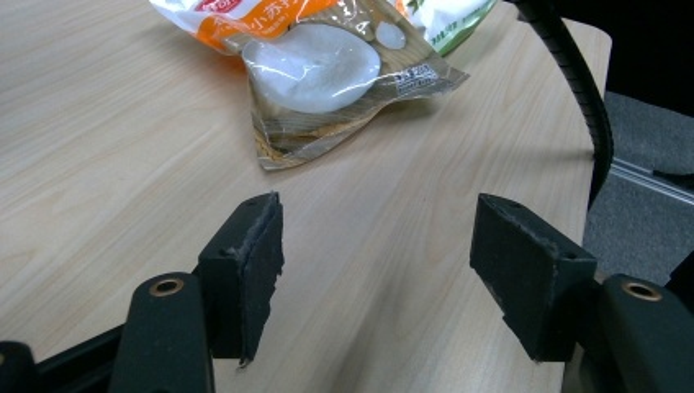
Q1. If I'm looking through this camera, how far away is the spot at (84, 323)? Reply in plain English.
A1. Measured from the camera, the spot at (84, 323) is 0.150 meters away.

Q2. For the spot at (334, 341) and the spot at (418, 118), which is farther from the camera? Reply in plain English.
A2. Comparing the spot at (334, 341) with the spot at (418, 118), the object at greater depth is the spot at (418, 118).

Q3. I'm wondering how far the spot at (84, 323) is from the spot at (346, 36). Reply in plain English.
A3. The vector from the spot at (346, 36) to the spot at (84, 323) has a length of 0.224 meters.

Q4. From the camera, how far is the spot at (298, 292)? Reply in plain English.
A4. The spot at (298, 292) sits 0.166 meters from the camera.

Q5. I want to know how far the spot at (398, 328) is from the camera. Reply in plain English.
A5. Seen from the camera, the spot at (398, 328) lies at a depth of 0.158 meters.

